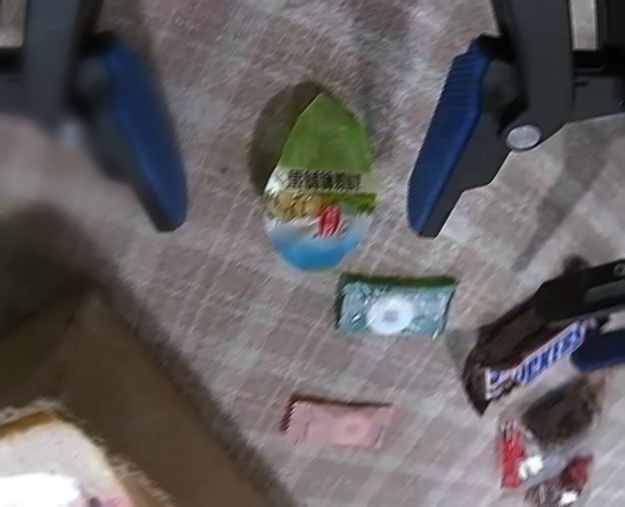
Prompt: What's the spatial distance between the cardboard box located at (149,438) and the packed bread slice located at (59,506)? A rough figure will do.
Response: 6 cm

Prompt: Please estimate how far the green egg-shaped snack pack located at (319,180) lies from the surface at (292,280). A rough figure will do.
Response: 5 cm

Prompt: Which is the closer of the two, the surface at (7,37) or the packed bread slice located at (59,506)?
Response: the surface at (7,37)

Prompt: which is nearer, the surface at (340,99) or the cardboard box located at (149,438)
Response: the cardboard box located at (149,438)

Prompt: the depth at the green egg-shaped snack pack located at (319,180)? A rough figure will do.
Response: 12 cm

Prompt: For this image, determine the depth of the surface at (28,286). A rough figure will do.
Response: 14 cm

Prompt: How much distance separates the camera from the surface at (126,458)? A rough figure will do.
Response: 10 cm

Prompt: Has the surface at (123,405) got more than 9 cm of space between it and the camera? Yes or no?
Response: yes

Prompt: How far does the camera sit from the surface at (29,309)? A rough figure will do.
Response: 14 cm

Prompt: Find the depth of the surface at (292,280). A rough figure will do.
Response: 16 cm

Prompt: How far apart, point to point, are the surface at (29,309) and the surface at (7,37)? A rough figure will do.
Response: 9 cm

